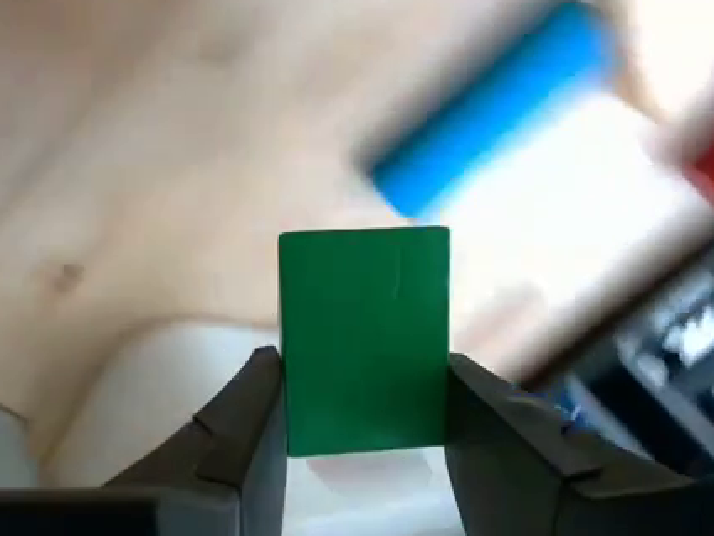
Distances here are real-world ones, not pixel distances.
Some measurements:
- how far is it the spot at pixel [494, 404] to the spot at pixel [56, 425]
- approx. 16.4 cm
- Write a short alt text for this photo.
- A dark gripper holds a green block above a blurry pale surface with a blue block on it.
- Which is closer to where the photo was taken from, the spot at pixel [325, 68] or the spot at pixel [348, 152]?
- the spot at pixel [325, 68]
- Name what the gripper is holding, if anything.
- a green rectangular block
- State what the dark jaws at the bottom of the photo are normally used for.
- They are used for grasping and holding objects.
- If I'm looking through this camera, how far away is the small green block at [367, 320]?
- approx. 9.1 cm
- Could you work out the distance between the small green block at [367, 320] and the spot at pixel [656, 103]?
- approx. 19.9 cm
